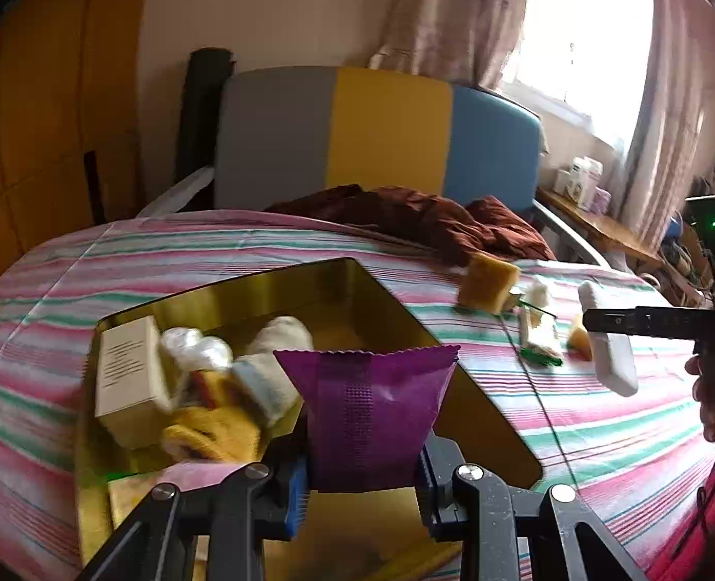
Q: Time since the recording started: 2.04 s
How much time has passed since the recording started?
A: 2.04 seconds have passed since the recording started.
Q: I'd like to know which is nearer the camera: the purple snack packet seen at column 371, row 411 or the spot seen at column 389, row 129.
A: the purple snack packet
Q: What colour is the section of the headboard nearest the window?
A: It is blue.
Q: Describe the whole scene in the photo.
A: A black two-fingered gripper holds up a small packet in front of a bed with a striped cover. A gold-coloured tray with a white box and several soft items sits on the bed, and more objects lie beside it. Behind are a padded headboard, a curtained window and a wooden surface with a few containers on it.
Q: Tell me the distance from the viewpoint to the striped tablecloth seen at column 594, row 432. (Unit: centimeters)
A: 23.1 cm
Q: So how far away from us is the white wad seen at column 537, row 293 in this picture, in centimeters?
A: 36.4 cm
